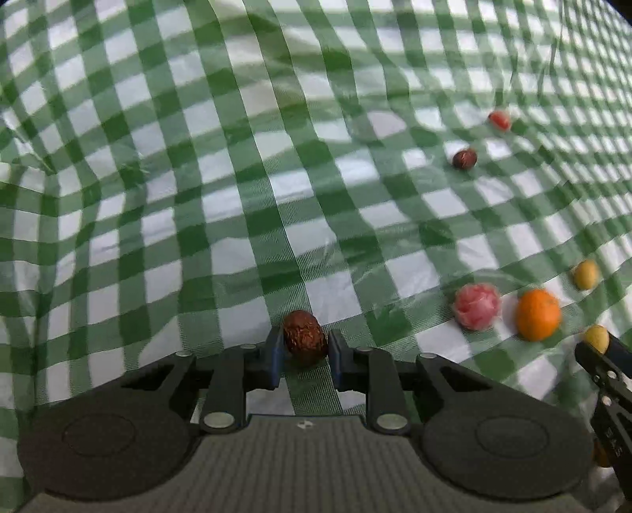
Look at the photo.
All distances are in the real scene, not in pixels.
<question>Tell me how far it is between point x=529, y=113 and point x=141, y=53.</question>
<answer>About 51.3 cm</answer>
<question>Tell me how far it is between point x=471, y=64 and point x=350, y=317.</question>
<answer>About 37.3 cm</answer>
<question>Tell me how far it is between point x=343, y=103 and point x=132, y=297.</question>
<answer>About 27.4 cm</answer>
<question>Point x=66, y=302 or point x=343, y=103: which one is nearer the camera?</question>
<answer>Point x=66, y=302</answer>
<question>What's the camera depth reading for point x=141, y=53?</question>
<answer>About 20.7 cm</answer>
